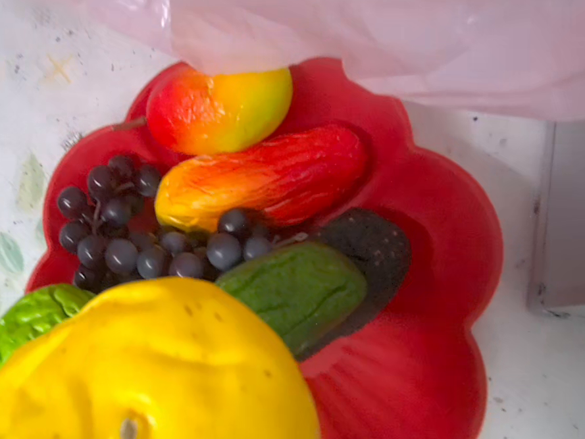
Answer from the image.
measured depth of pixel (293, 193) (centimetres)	25
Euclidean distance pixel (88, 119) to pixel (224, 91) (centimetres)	14
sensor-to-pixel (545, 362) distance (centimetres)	28
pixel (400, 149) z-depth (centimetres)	26
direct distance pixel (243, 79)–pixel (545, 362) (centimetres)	21
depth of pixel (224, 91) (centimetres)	23
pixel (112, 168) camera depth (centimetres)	24
